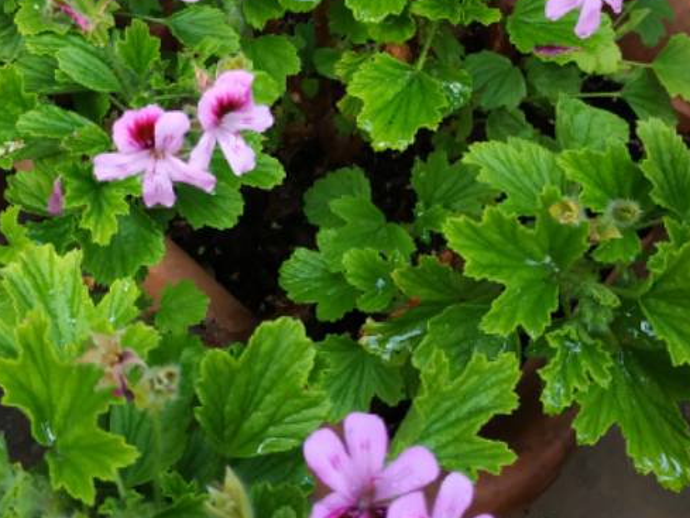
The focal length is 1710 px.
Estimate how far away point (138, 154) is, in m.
0.666
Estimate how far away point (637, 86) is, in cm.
89.1
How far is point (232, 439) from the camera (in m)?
0.620
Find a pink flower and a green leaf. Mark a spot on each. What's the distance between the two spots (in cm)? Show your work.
Pink flower: pixel (360, 487), depth ≈ 56.0 cm
Green leaf: pixel (62, 411), depth ≈ 57.7 cm
Difference across the image ≈ 10.3 cm
Depth difference = 57.7 − 56.0 = 1.7 cm
Straight-line distance = √(difference across the image² + depth difference²) = √(10.3² + 1.7²) = 10.4 cm
